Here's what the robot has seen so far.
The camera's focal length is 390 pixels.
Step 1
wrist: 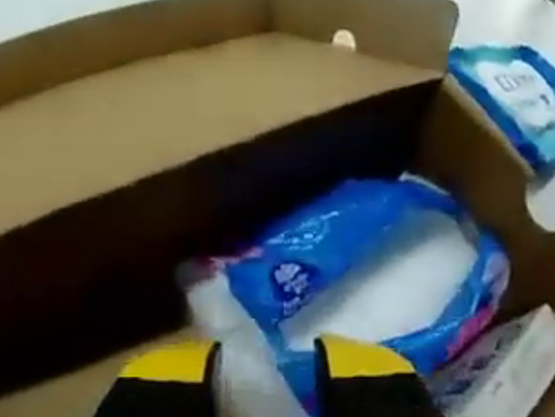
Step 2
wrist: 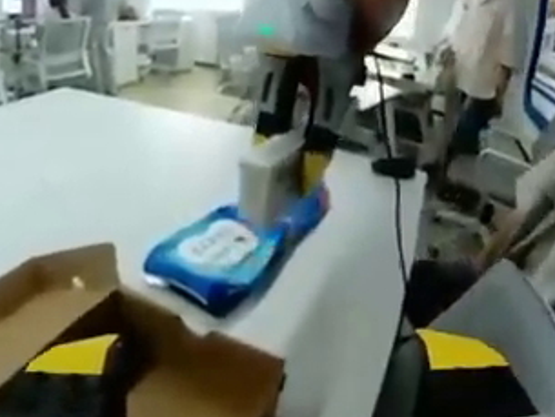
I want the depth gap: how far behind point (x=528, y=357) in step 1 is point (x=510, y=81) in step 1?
13.8cm
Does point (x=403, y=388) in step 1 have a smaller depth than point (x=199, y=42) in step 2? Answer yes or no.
Yes
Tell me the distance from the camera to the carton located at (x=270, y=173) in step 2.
27.6cm
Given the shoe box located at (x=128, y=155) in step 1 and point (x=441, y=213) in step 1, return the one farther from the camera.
Point (x=441, y=213) in step 1
